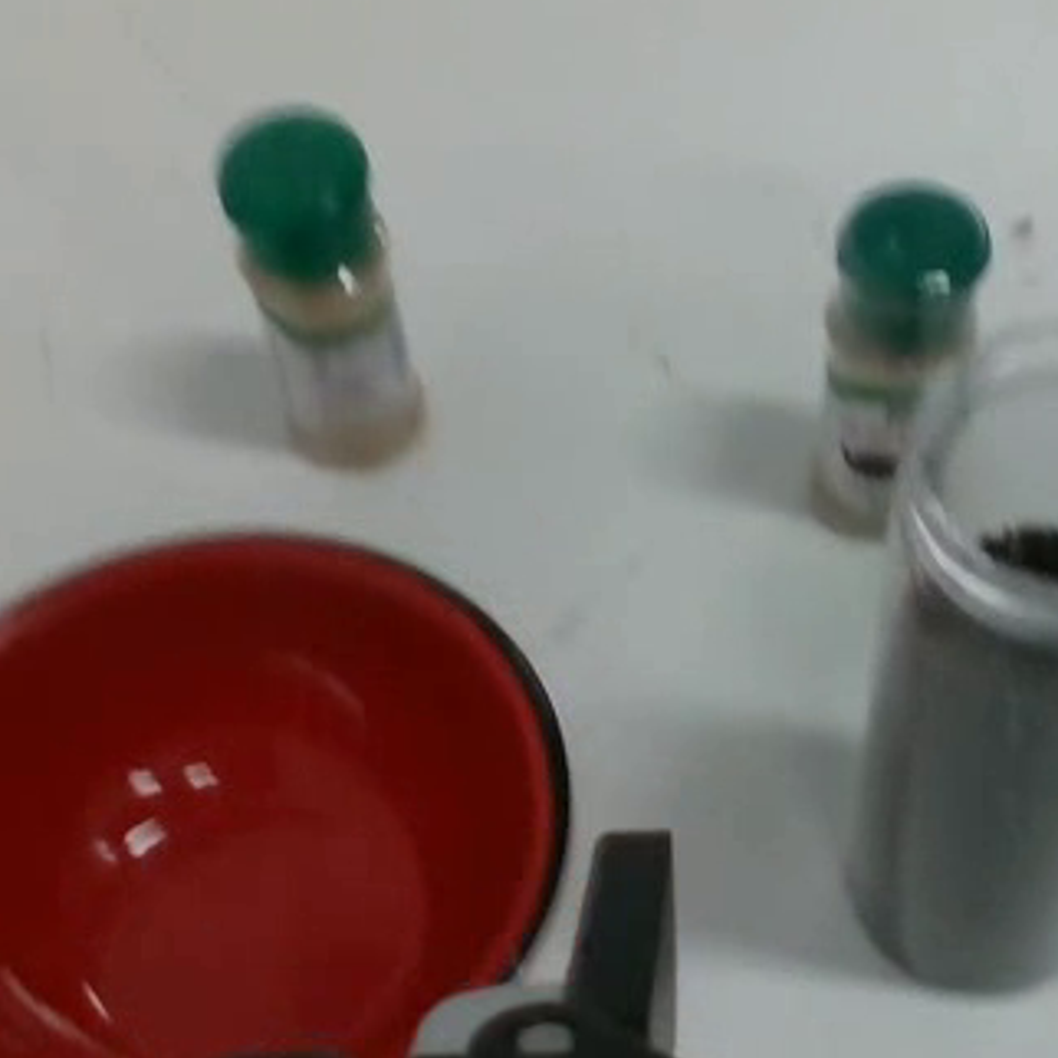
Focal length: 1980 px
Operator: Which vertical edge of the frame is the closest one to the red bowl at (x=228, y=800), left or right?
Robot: left
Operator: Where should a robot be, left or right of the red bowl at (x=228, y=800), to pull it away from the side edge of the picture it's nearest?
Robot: right
